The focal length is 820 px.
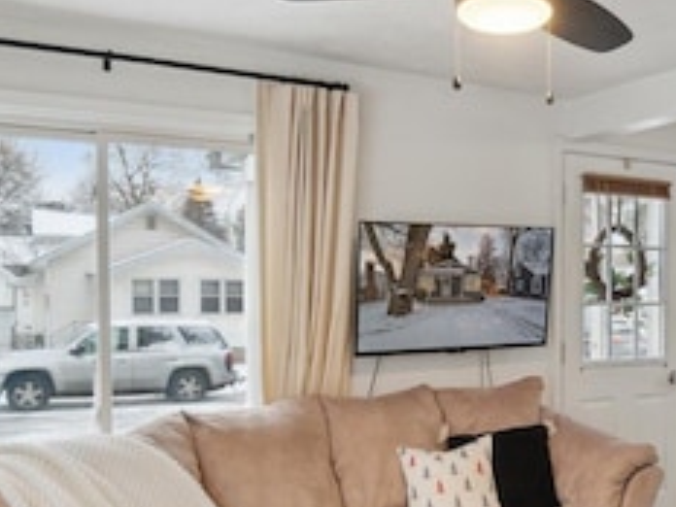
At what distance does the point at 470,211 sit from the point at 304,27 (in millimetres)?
1282

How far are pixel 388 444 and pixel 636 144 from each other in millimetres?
2340

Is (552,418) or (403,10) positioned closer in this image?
(403,10)

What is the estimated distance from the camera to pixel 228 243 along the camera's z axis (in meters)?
3.95

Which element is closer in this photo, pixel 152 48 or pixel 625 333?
pixel 152 48

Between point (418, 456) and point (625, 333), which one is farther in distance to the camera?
point (625, 333)

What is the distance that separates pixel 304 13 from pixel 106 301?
4.84 ft

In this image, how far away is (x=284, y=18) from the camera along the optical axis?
11.4 ft

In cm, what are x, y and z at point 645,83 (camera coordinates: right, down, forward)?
(152, -84, 390)

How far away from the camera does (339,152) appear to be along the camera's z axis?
390 centimetres

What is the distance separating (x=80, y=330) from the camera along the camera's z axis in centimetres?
376

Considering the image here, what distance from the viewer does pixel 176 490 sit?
3.05 metres

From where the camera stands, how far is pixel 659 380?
15.1 feet

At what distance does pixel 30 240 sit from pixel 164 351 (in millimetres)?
680

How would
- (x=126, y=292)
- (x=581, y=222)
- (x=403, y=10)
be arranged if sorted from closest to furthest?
1. (x=403, y=10)
2. (x=126, y=292)
3. (x=581, y=222)

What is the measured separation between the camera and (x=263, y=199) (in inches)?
149

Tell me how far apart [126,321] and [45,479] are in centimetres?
116

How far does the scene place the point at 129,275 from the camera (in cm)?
383

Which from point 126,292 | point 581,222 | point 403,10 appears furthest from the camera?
point 581,222

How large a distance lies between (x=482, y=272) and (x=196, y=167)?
4.67ft

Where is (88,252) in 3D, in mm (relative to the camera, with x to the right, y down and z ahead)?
(-986, 10, 3793)

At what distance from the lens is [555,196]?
14.6 ft

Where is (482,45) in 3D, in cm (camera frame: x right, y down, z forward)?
(64, -89, 358)
